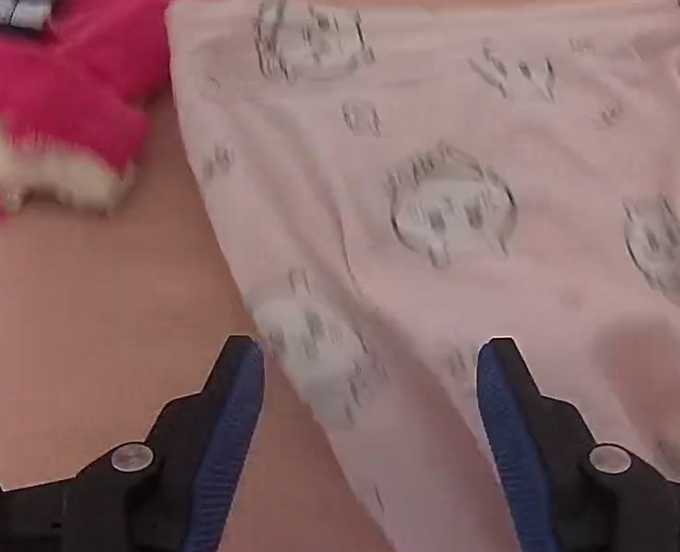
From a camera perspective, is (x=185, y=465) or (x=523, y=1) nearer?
(x=185, y=465)

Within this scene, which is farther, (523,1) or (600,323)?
(523,1)

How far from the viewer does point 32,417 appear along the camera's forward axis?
5.45 inches

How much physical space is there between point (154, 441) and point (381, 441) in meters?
0.074

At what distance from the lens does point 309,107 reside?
181mm

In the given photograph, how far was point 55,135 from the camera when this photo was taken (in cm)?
14.4

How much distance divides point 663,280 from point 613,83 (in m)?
0.092

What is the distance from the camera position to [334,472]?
0.474ft

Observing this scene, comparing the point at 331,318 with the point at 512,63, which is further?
the point at 512,63

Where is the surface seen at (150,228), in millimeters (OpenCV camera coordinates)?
(-58, -13, 164)

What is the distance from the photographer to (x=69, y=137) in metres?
0.146

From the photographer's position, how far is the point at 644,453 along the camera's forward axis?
0.145 m

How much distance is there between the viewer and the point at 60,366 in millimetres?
145

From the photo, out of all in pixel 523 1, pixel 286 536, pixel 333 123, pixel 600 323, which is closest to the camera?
pixel 286 536

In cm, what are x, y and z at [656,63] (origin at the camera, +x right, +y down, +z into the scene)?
(14.3, -9.2, 21.2)

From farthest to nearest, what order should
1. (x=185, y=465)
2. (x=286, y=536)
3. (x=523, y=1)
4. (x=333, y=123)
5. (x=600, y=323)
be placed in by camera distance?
(x=523, y=1), (x=333, y=123), (x=600, y=323), (x=286, y=536), (x=185, y=465)

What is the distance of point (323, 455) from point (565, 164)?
0.128 m

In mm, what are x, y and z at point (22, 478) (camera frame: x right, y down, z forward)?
(-88, 59, 132)

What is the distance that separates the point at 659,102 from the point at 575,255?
0.313 ft

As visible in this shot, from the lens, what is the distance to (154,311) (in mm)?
155

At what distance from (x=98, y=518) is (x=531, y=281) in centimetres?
13.8

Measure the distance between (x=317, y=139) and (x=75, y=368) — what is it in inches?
4.05

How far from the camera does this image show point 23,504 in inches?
2.96
